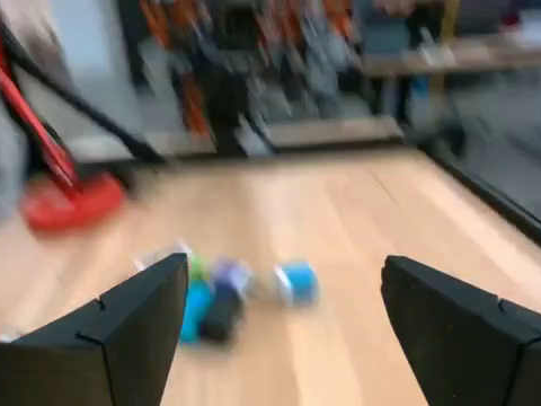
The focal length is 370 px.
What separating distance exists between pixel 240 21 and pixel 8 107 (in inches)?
16.47

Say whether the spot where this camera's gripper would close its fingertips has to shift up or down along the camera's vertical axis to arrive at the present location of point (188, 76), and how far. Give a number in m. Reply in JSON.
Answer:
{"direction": "up", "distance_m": 0.178}

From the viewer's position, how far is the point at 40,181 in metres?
0.650

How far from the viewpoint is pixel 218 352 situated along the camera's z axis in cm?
31.4

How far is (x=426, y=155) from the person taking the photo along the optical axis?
68.8cm

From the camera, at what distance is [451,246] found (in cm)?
43.9

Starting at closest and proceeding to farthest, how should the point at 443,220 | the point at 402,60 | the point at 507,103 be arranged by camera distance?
the point at 443,220
the point at 402,60
the point at 507,103

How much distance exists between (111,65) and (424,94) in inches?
142.30

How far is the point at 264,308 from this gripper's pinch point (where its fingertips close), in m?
0.263

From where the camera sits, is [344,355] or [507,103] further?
[507,103]

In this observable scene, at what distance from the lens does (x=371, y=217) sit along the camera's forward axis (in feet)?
1.652

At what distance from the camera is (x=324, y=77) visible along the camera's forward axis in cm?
223.3

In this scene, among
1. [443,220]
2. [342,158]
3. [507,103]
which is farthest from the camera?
[507,103]

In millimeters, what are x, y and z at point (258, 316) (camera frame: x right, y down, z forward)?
(-12, 109, 350)

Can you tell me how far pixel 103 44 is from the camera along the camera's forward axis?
4.343 m

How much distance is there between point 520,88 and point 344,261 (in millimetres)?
4148

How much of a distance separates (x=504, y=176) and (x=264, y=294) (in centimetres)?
277.6

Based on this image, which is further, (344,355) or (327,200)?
(327,200)

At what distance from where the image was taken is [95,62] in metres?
4.419

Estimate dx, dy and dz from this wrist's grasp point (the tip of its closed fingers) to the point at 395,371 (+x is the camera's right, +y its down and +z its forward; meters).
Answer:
(0.095, 0.114, 0.186)

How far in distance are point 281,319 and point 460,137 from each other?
54.7 centimetres

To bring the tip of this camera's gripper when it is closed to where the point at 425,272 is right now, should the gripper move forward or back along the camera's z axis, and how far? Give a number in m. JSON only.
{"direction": "back", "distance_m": 0.018}

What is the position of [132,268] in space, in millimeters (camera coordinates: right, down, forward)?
(-162, 77, 418)

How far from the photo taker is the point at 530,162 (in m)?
2.797

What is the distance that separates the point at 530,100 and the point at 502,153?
98.3cm

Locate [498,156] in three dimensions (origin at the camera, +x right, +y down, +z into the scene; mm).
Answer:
(1758, -360, 2930)

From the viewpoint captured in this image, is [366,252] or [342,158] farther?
[342,158]
